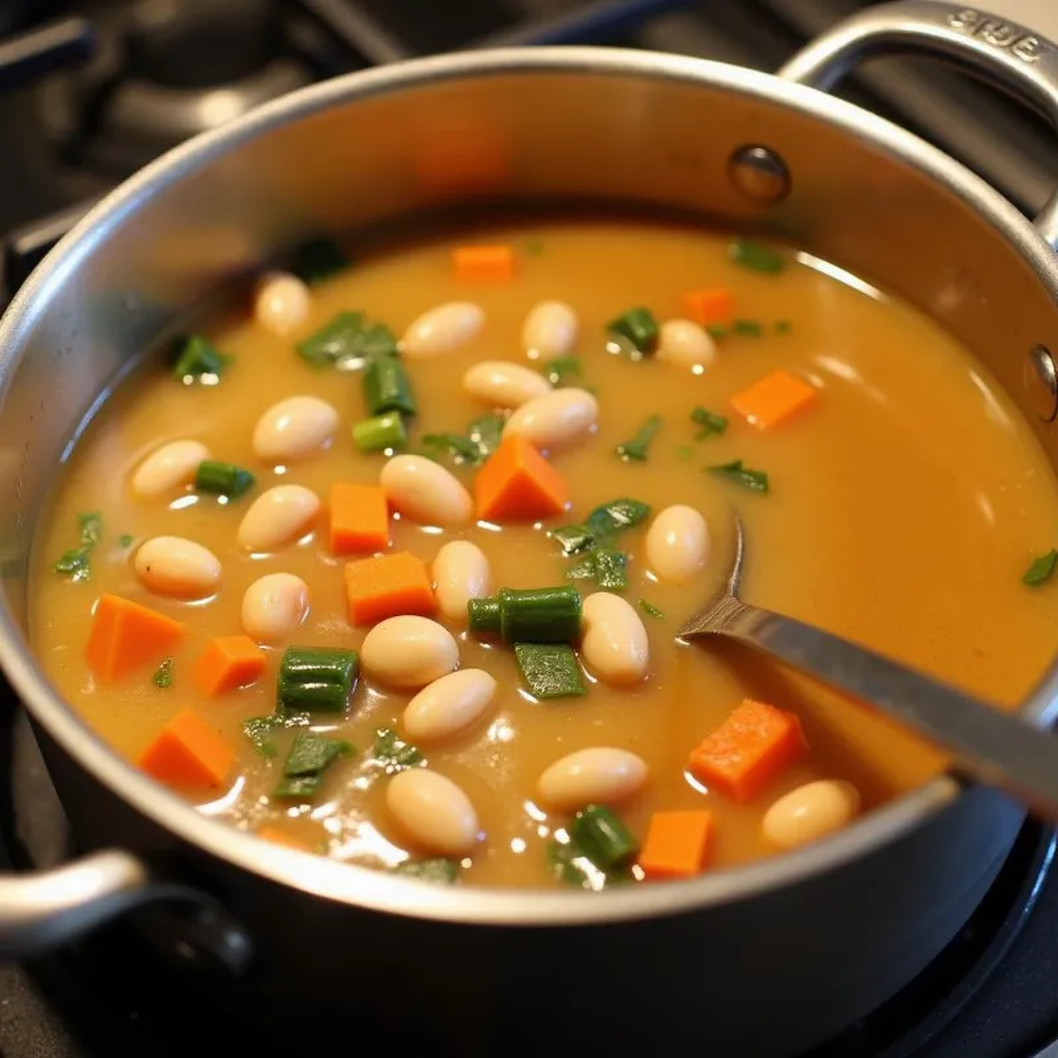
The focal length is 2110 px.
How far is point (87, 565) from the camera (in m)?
0.35
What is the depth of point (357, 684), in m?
0.32
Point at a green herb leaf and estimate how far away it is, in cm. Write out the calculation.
Position in the image: (347, 343)
Edge pixels: (298, 349), (393, 336)
Size in the image = √((393 - 298)² + (349 - 336)²) = 96 px
Physical size ≈ 1.7 cm
Depth = focal length × physical size / size in the image = 2110 × 1.7 / 96 = 37.4 cm
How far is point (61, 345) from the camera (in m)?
0.35
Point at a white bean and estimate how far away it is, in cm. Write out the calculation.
Position in the image: (591, 778)
Edge pixels: (537, 788), (646, 767)
Size in the image = √((646 - 537)² + (788 - 767)²) = 111 px
Physical size ≈ 1.6 cm
Depth = focal length × physical size / size in the image = 2110 × 1.6 / 111 = 30.4 cm
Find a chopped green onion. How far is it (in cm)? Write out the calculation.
Position in the image: (538, 614)
Edge pixels: (470, 615), (579, 614)
Size in the image = √((579 - 470)² + (615 - 614)²) = 109 px
Physical size ≈ 1.7 cm
Depth = focal length × physical size / size in the image = 2110 × 1.7 / 109 = 32.9 cm
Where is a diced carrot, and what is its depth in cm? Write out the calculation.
Position in the image: (747, 750)
Edge pixels: (701, 780), (798, 720)
Size in the image = √((798 - 701)² + (780 - 720)²) = 114 px
Physical size ≈ 1.7 cm
Depth = focal length × physical size / size in the image = 2110 × 1.7 / 114 = 31.5 cm
